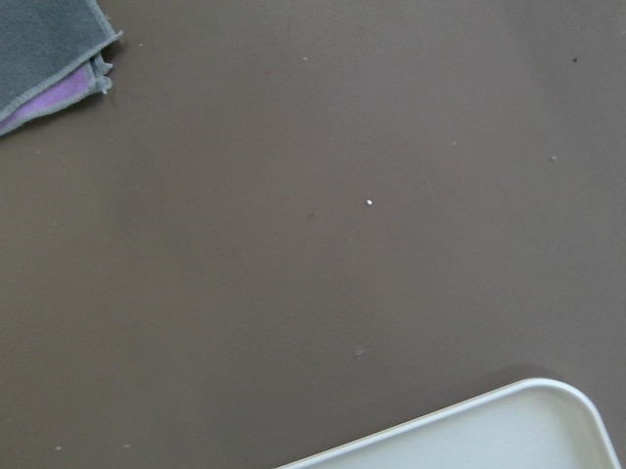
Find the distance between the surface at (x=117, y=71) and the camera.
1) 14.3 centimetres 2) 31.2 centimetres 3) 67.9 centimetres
2)
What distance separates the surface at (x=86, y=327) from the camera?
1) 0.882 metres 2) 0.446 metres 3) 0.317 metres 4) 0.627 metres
3)
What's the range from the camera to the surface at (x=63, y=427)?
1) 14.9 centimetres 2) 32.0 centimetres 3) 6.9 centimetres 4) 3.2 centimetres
2)
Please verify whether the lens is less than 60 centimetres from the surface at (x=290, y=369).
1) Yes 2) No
1)
